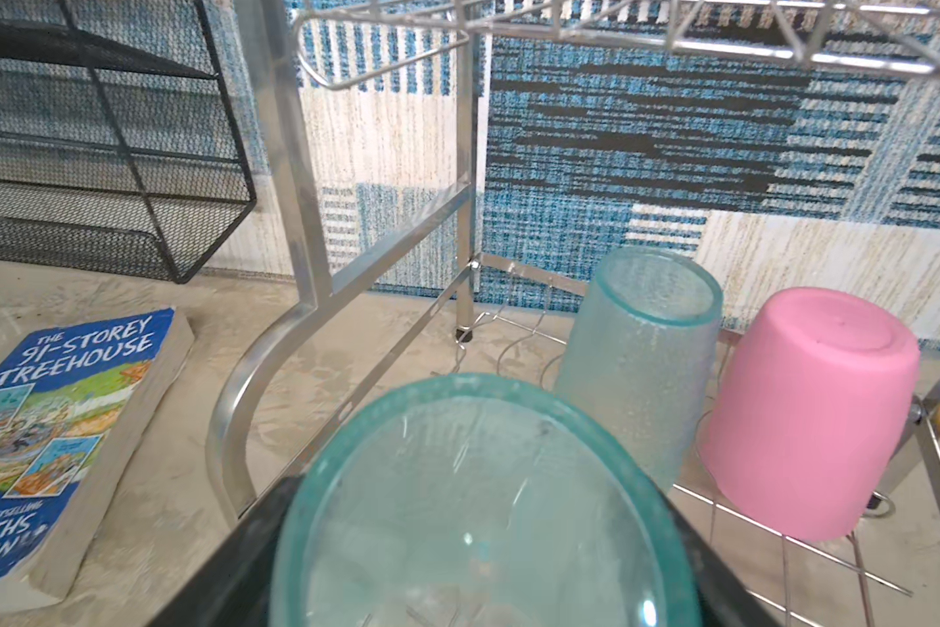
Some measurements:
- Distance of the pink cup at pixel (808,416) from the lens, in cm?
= 20.4
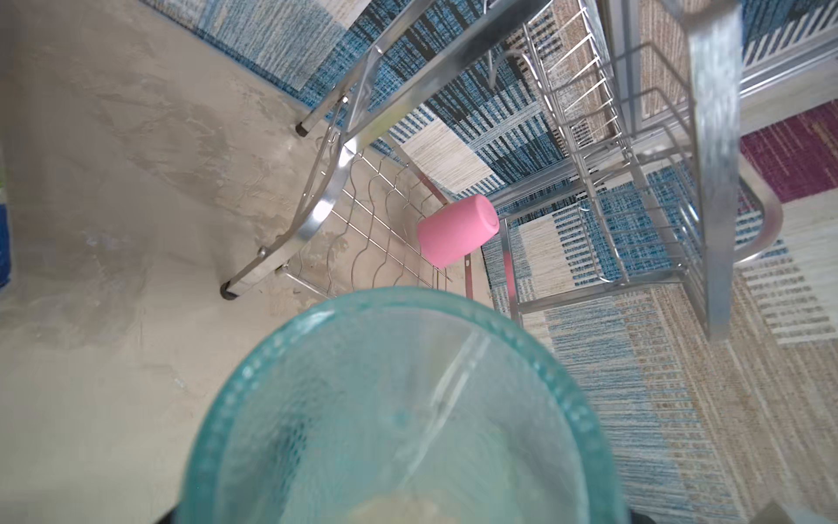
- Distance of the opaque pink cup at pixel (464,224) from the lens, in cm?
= 40.3
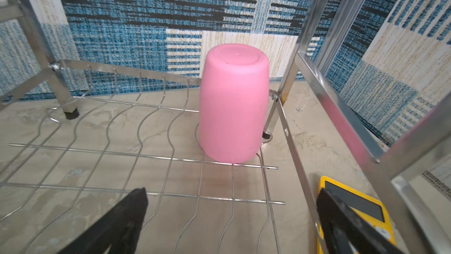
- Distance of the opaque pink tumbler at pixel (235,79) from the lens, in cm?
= 14.7
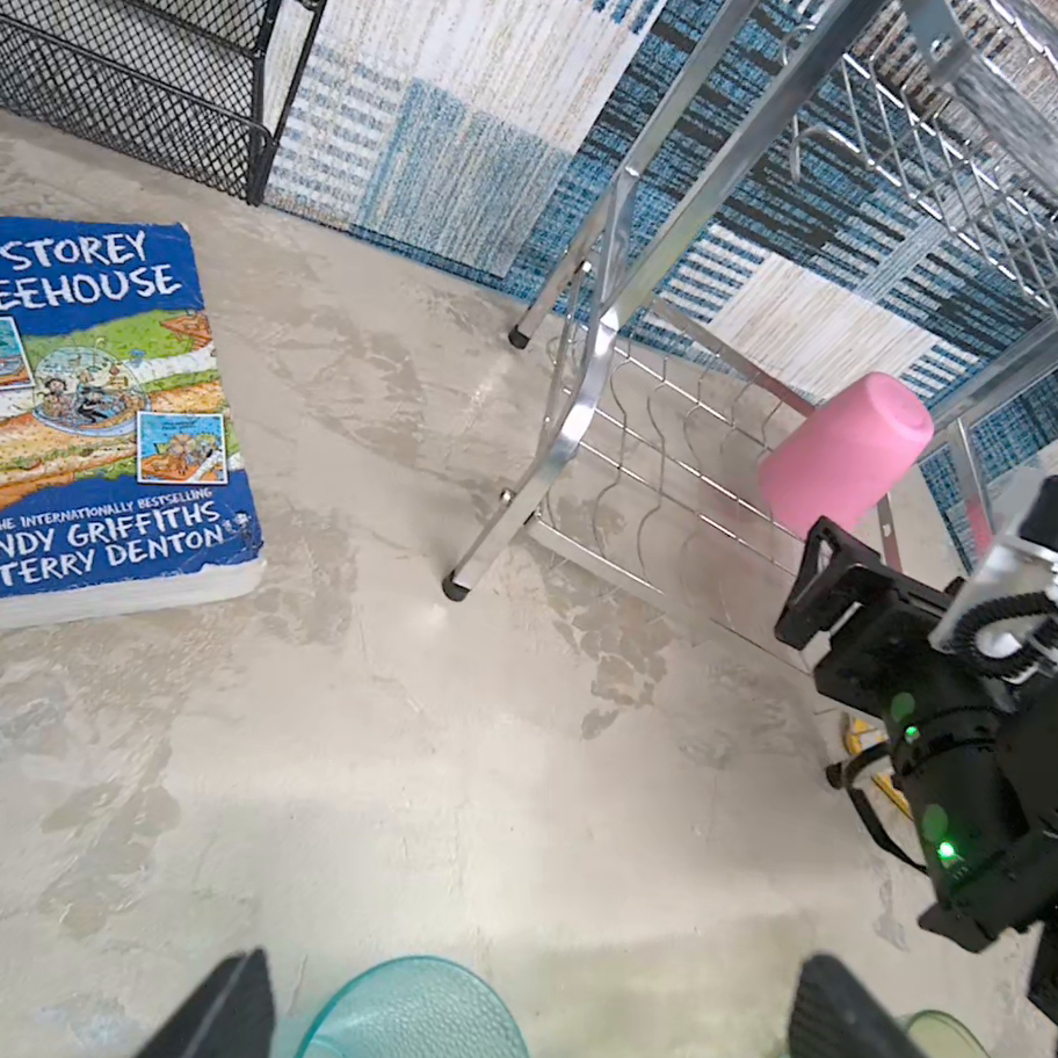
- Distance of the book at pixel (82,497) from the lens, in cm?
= 33.9
